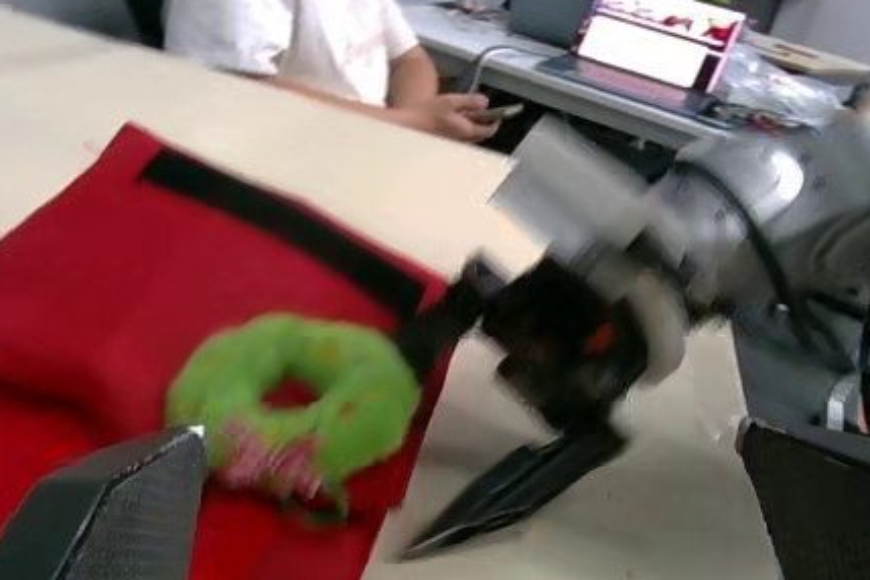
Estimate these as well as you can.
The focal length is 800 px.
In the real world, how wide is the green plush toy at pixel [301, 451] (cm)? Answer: The green plush toy at pixel [301, 451]: about 7.6 cm.
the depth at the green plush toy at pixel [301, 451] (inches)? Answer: Roughly 9.7 in from the viewpoint.
